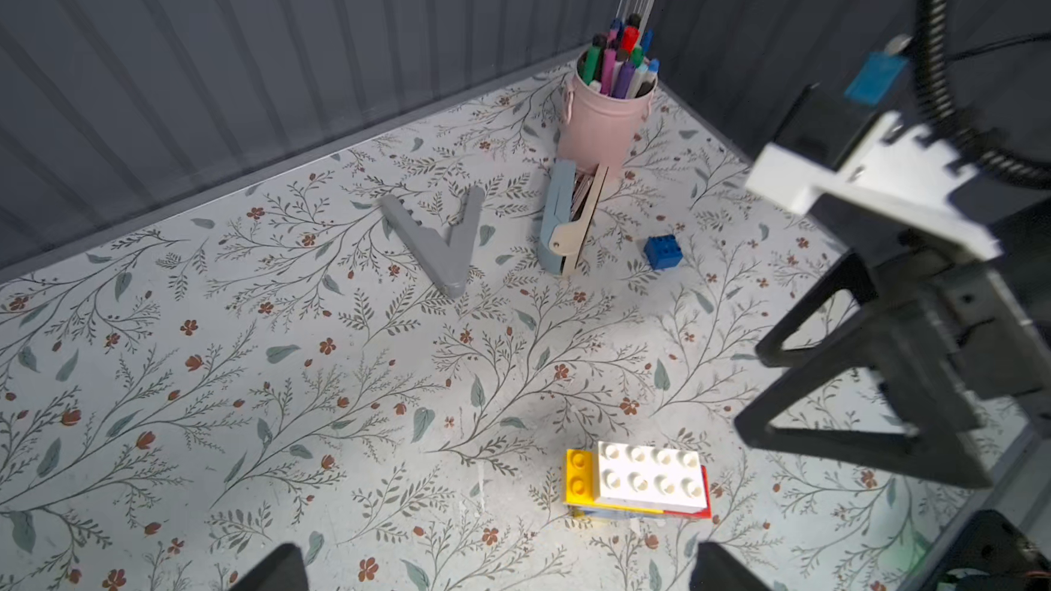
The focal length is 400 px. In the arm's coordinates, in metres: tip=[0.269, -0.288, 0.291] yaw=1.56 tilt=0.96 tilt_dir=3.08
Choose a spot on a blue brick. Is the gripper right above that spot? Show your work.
Blue brick: pixel (661, 250)
Going straight down, the gripper lands at: (472, 561)
Offset right in the picture ~ 0.214 m
Offset up in the picture ~ 0.299 m
Picture right, in the arm's axes = (cos(yaw), sin(yaw)) = (cos(1.56), sin(1.56)) = (0.011, 1.000)
Picture up, in the arm's axes = (-sin(yaw), cos(yaw)) = (-1.000, 0.011)
Move = offset right * picture right + offset up * picture up = 0.214 * (0.011, 1.000) + 0.299 * (-1.000, 0.011) = (-0.297, 0.217) m
Target = tip + move = (0.269, -0.288) + (-0.297, 0.217) = (-0.028, -0.071) m
Length of the move = sqrt((-0.297)**2 + 0.217**2) = 0.368 m
Lined up (within 0.02 m)? 0.368 >= 0.02, so no
